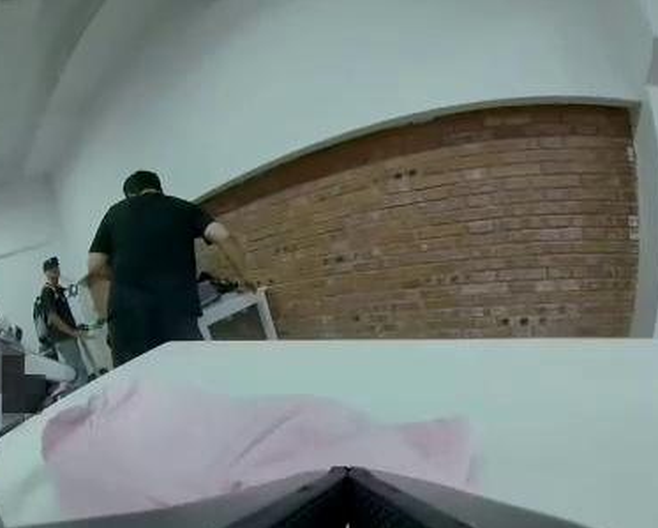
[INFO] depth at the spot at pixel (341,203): 144.2 centimeters
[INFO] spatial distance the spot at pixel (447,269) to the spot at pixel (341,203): 63.7 centimeters
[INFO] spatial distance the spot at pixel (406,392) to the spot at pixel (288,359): 23.9 centimeters
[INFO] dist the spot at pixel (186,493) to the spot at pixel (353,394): 20.4 centimeters
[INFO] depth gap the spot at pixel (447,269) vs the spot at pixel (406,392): 98.9 centimeters
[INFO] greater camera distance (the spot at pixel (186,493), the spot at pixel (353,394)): The spot at pixel (353,394)
